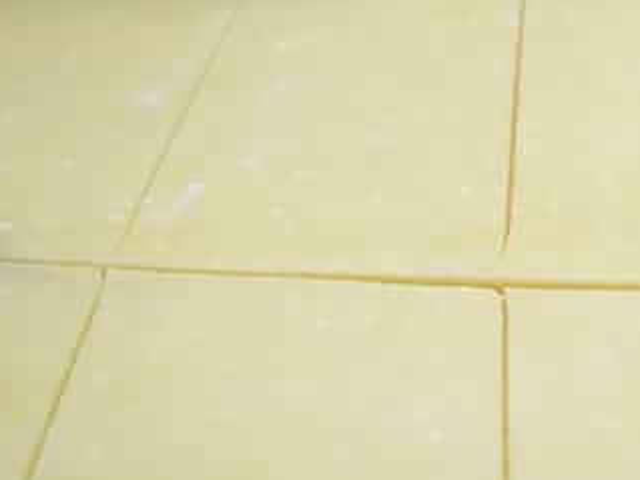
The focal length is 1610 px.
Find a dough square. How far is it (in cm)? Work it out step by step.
Position in the image: (277, 444)
Opposite edges: (41, 460), (498, 436)
Span in the image = sqrt((498 - 41)**2 + (460 - 436)**2) = 458 px
Real span ~ 10.0 cm
Depth = focal length * real span / span in the image = 1610 * 10.0 / 458 = 35.2 cm
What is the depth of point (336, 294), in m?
0.39
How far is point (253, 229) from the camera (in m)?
0.40
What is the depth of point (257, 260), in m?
0.39
